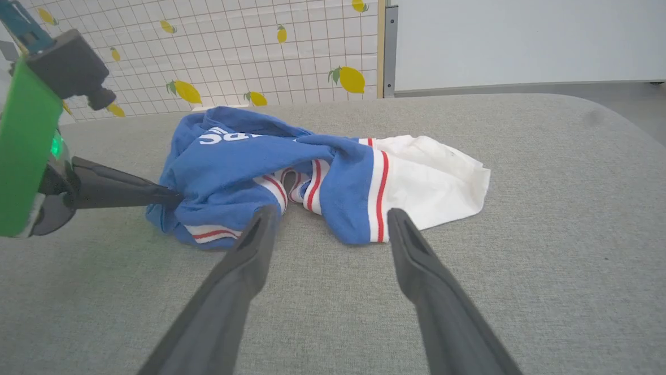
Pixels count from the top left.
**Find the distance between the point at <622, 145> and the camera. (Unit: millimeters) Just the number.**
314

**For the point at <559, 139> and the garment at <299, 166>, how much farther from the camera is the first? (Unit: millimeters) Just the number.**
69

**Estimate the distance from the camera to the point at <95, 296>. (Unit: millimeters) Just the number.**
219

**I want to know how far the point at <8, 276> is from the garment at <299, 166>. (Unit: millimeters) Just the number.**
293

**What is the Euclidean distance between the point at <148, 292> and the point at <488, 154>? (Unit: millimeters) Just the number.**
356

